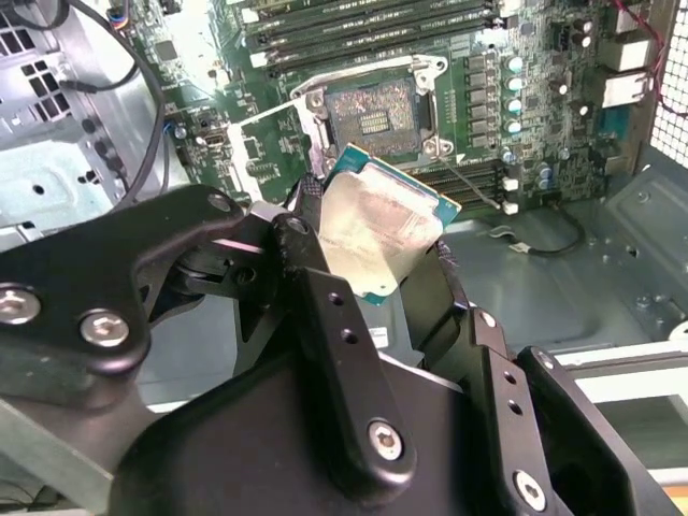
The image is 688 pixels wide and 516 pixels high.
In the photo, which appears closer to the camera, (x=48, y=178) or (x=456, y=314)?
(x=456, y=314)

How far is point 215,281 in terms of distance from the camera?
10.4cm

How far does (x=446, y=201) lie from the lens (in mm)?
141

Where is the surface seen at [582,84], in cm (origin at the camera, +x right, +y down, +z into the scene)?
(15.5, -11.1, 27.3)

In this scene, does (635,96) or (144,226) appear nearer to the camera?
(144,226)

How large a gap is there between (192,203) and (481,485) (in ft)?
0.262

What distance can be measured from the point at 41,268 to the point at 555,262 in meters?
0.286

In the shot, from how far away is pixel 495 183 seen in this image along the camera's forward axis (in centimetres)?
31.1

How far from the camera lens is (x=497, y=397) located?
8.4 cm

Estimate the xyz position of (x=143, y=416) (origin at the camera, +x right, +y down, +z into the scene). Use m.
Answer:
(-0.029, 0.023, 0.062)

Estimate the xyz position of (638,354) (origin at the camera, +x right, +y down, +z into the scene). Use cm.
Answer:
(14.5, 4.8, 20.6)

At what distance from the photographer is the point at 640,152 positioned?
10.53 inches

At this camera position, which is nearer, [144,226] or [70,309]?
[70,309]

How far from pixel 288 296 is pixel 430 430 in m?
0.039

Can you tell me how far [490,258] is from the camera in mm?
301

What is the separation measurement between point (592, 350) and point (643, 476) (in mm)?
155

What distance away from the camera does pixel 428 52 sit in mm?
264

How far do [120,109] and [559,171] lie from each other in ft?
1.051

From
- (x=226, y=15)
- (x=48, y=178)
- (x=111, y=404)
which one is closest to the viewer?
(x=111, y=404)

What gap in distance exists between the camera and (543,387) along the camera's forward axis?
0.340 ft

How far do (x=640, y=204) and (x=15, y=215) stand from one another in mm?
364

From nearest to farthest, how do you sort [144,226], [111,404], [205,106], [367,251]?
1. [111,404]
2. [144,226]
3. [367,251]
4. [205,106]

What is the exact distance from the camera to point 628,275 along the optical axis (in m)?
0.249
